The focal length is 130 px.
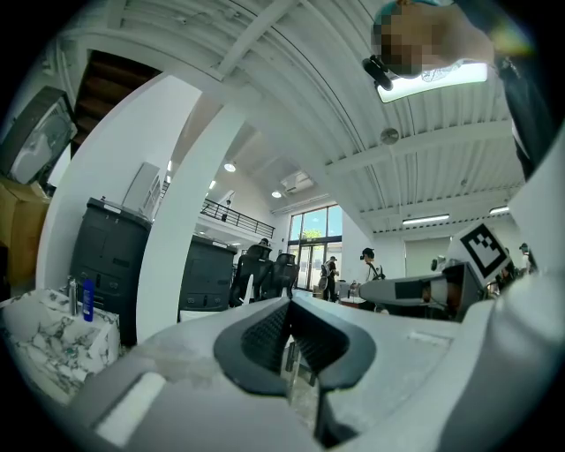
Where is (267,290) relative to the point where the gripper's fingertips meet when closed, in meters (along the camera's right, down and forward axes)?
(-0.278, 0.853, 1.722)

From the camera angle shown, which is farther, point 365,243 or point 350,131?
point 365,243

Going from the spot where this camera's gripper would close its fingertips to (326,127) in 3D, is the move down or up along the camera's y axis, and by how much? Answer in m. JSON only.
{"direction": "up", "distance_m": 1.307}

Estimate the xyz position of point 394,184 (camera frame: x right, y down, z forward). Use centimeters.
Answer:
(202.0, -81.5, 202.6)

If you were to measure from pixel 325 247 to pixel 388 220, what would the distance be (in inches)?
121.44

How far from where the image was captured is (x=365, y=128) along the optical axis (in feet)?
4.137

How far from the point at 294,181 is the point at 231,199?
320.9 centimetres

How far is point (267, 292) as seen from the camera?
1.816 metres

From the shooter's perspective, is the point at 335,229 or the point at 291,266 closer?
the point at 291,266

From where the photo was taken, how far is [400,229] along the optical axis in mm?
3825

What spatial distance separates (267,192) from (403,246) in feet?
22.788

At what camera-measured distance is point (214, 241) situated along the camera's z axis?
916 mm

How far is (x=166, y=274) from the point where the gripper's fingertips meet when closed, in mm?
709

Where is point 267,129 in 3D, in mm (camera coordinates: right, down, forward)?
(-218, -1119, 1288)

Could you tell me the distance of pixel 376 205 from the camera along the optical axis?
9.275 feet

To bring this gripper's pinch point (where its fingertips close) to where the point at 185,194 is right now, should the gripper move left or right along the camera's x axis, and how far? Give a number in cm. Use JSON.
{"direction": "left", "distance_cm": 53.7}

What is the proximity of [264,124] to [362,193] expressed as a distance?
2.313m

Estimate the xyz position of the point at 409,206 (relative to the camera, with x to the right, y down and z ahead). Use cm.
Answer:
(277.8, -50.3, 235.4)

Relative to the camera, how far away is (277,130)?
4.261ft

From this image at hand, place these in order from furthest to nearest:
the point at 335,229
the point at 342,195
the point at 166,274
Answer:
the point at 335,229, the point at 342,195, the point at 166,274

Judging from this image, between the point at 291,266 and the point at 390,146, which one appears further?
the point at 291,266

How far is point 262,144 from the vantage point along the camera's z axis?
4695 mm

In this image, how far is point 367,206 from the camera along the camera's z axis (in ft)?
9.699

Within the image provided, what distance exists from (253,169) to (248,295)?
6410 mm

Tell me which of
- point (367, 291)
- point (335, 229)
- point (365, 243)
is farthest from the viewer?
point (335, 229)

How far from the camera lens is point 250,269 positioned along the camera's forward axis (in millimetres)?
1504

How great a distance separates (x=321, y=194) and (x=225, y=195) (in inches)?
183.33
